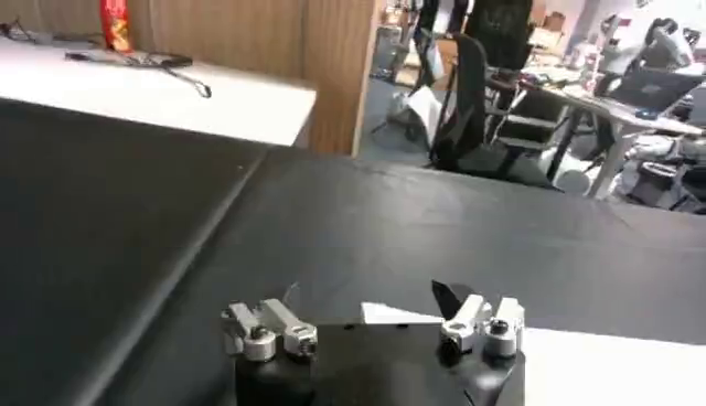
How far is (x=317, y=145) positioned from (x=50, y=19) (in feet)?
3.105

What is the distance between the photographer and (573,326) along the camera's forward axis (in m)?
0.329

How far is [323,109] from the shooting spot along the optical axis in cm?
115.0

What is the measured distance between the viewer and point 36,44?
98.6 centimetres

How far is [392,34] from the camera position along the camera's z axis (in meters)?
5.632

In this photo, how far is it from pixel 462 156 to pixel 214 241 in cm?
144.8

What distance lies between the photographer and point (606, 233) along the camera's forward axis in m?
0.500

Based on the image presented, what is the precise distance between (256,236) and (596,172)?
294.5 centimetres

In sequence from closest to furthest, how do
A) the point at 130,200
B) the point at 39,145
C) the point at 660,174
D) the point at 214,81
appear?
the point at 130,200 → the point at 39,145 → the point at 214,81 → the point at 660,174

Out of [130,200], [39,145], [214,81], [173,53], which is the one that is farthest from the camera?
[173,53]

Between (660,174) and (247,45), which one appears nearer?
(247,45)

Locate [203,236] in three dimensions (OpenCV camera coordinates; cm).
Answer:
(-14.5, 3.3, 35.8)

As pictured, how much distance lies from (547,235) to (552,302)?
142mm

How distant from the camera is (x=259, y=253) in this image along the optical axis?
0.351m

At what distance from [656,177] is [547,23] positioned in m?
3.598

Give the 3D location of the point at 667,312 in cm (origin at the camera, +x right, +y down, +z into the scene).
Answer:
(32.2, 11.1, 36.7)

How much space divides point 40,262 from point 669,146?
97.63 inches

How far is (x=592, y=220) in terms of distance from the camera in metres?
0.530

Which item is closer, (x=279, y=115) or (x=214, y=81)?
(x=279, y=115)

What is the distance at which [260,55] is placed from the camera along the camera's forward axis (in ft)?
4.207

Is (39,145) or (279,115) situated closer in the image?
(39,145)

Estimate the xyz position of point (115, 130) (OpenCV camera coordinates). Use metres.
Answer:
(-0.355, -0.110, 0.545)

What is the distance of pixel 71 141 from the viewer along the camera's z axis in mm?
488
